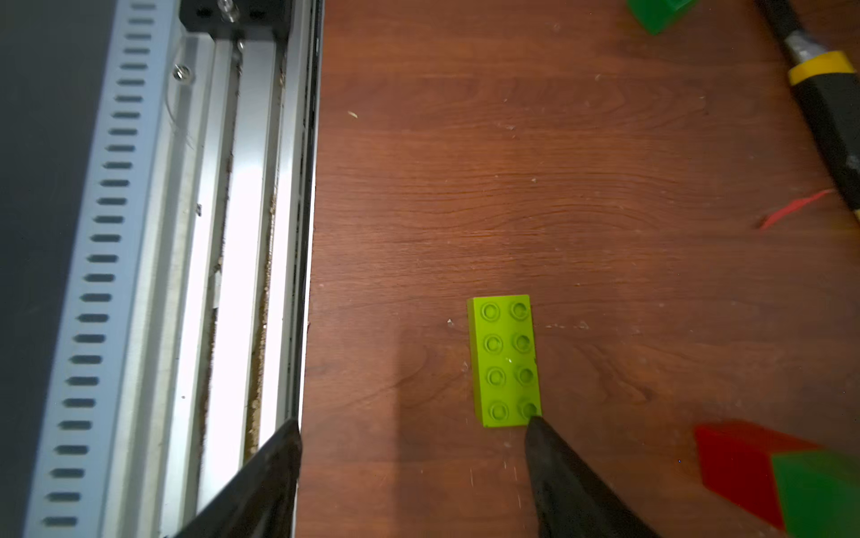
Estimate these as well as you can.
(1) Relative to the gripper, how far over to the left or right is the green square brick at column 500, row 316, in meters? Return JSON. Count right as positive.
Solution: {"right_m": 0.045}
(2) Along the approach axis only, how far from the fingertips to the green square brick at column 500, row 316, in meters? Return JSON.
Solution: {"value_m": 0.072}
